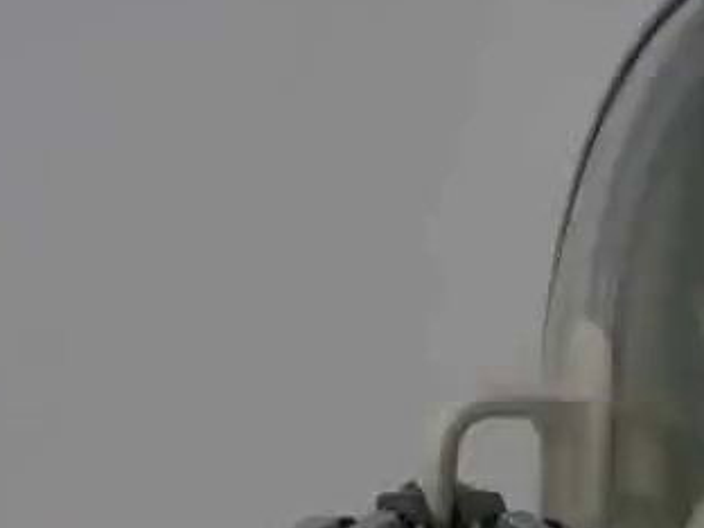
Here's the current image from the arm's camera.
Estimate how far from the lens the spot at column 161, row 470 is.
Depth: 517 millimeters.

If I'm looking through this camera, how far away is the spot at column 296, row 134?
It's 531 millimeters away.

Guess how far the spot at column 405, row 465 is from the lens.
516 millimeters.

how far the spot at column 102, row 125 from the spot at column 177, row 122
Approximately 51 millimeters.

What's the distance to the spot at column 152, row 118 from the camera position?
533 millimeters, roughly.

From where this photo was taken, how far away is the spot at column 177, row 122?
The spot at column 177, row 122 sits about 532 millimeters away.

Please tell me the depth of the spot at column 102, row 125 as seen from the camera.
Estimated at 533 millimeters.

